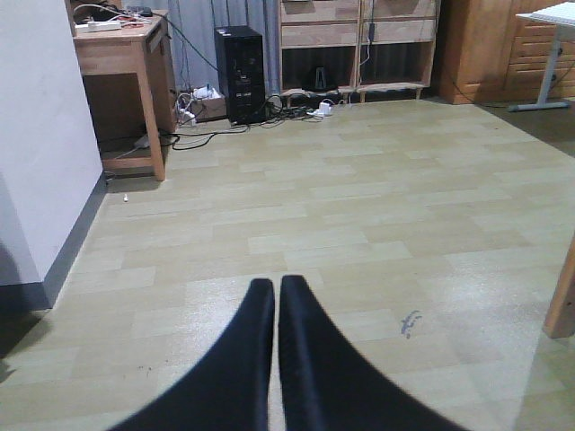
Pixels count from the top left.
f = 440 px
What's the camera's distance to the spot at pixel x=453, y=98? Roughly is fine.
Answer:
341 centimetres
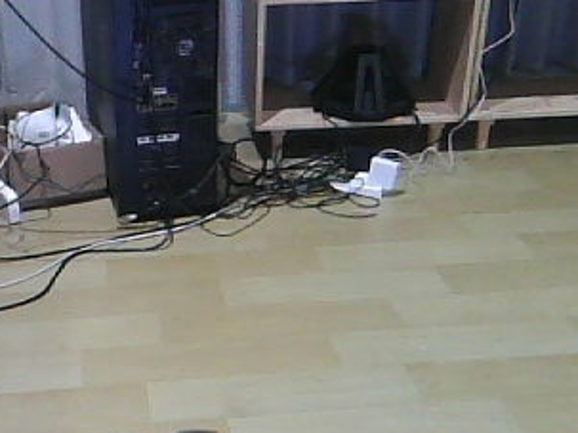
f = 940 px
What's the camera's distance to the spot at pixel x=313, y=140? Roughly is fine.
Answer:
280 centimetres
